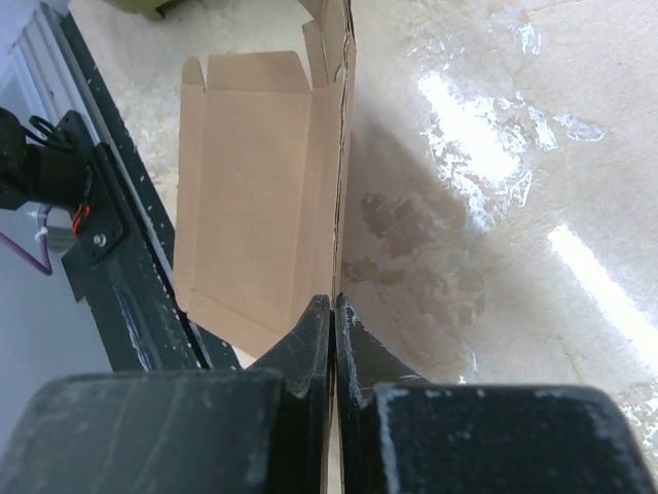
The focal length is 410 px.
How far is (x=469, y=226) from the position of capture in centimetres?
28.8

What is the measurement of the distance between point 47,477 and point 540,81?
1.054 ft

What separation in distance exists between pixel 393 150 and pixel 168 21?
1.060 feet

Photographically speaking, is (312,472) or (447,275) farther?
(447,275)

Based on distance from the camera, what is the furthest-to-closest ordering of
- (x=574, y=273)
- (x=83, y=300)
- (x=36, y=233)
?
(x=36, y=233)
(x=83, y=300)
(x=574, y=273)

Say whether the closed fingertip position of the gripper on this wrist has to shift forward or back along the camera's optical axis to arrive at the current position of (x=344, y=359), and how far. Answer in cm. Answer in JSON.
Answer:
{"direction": "back", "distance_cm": 6.4}

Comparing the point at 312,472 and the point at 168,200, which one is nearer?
the point at 312,472

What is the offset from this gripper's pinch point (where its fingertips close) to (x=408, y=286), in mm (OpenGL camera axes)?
(55, -7, -156)

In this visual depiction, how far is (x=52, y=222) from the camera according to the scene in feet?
1.674

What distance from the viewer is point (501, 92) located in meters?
0.285

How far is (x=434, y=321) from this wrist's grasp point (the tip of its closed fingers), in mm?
165

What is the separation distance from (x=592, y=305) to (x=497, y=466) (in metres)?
0.268

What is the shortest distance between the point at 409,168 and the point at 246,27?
0.759ft

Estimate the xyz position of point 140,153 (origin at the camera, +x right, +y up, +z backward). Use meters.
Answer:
(-0.223, 0.112, -0.455)

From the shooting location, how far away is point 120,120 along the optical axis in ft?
1.562

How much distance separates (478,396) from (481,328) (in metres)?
0.266

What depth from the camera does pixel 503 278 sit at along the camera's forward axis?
0.905 feet

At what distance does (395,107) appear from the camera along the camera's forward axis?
0.320 meters

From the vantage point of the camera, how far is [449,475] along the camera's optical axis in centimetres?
2.9

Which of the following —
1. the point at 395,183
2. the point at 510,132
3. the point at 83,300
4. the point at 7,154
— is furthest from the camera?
the point at 83,300

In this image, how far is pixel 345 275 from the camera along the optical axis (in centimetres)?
32.9

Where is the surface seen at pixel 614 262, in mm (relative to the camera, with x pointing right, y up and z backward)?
(171, -6, -247)

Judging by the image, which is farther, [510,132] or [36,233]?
[36,233]

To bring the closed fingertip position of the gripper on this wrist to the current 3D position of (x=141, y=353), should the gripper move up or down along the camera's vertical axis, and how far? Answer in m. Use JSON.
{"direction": "down", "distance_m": 0.086}

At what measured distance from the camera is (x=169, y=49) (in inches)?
17.53

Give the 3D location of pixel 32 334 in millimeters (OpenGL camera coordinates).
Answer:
(-390, -104, -511)

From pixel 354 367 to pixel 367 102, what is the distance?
0.956 ft
